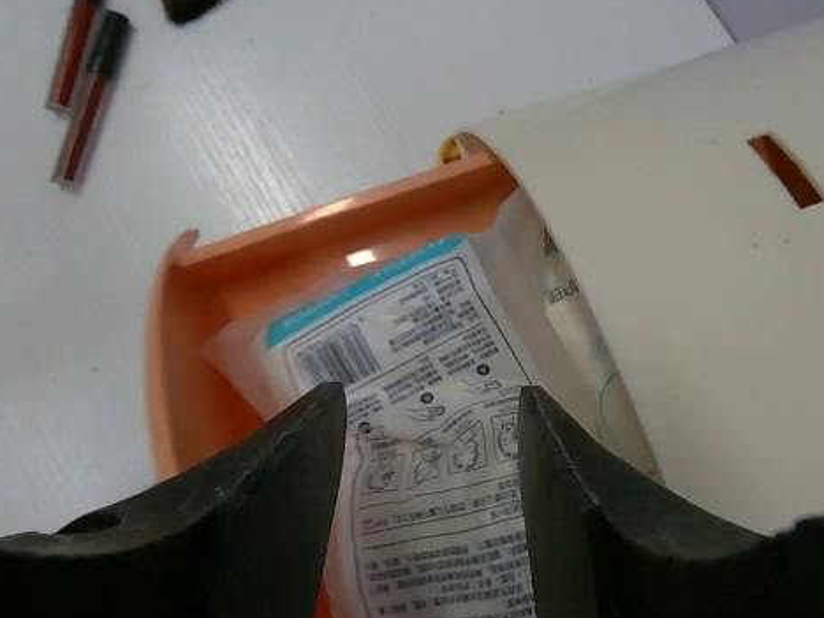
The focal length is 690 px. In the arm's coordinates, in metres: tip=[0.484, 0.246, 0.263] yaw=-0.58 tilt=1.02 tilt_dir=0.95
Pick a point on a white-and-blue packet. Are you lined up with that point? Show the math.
White-and-blue packet: pixel (425, 478)
Where the gripper would land if it went straight down: (427, 402)
Gap right in the image: about 0.000 m
Gap up in the image: about -0.017 m
Image right, in the arm's axes = (cos(yaw), sin(yaw)) = (cos(-0.58), sin(-0.58)) = (0.836, -0.548)
Image up, in the arm's axes = (-sin(yaw), cos(yaw)) = (0.548, 0.836)
Move = gap right * image right + gap up * image up = 0.000 * (0.836, -0.548) + (-0.017) * (0.548, 0.836) = (-0.009, -0.014) m
New position = tip + move = (0.484, 0.246) + (-0.009, -0.014) = (0.475, 0.232) m
Length of the move = sqrt((-0.009)^2 + (-0.014)^2) = 0.017 m
Lined up (within 0.02 m)? 0.017 < 0.02, so yes
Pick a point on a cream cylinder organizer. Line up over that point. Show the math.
Cream cylinder organizer: pixel (757, 300)
Where the gripper would land if it went straight down: (427, 402)
Gap right in the image: about 0.069 m
Gap up in the image: about 0.021 m
Image right, in the arm's axes = (cos(yaw), sin(yaw)) = (cos(-0.58), sin(-0.58)) = (0.836, -0.548)
Image up, in the arm's axes = (-sin(yaw), cos(yaw)) = (0.548, 0.836)
Move = gap right * image right + gap up * image up = 0.069 * (0.836, -0.548) + 0.021 * (0.548, 0.836) = (0.069, -0.020) m
New position = tip + move = (0.484, 0.246) + (0.069, -0.020) = (0.553, 0.226) m
Length of the move = sqrt(0.069^2 + (-0.020)^2) = 0.072 m
Lined up before the move (within 0.02 m)? 0.072 >= 0.02, so no
